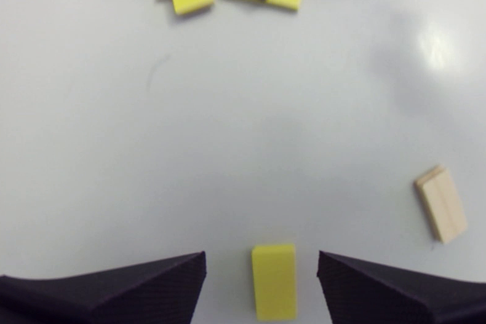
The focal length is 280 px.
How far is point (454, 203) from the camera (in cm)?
12.5
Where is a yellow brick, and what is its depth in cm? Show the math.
Location: (273, 257)
Endpoints: (254, 283), (295, 282)
Apparent size = √((295 - 254)² + (283 - 282)²) = 41 px
Real size ≈ 2.1 cm
Depth = focal length · real size / apparent size = 280 · 2.1 / 41 = 14.3 cm
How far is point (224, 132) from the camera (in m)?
0.137
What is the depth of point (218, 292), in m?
0.149
